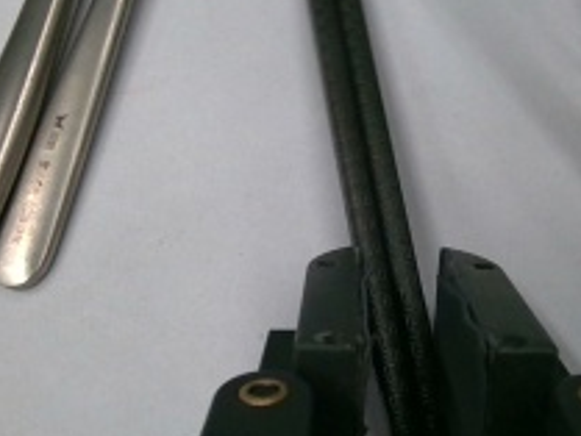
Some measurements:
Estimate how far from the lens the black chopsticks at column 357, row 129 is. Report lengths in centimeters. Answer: about 11.7 cm
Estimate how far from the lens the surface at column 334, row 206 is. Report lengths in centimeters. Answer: about 11.5 cm
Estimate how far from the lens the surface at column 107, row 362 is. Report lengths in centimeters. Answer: about 11.5 cm
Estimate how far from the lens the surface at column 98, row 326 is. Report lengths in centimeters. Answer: about 11.8 cm
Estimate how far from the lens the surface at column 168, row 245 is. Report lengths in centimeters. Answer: about 12.3 cm
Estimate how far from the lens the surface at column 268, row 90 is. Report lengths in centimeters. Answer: about 13.5 cm
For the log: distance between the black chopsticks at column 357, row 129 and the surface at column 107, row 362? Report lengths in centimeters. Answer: about 6.5 cm
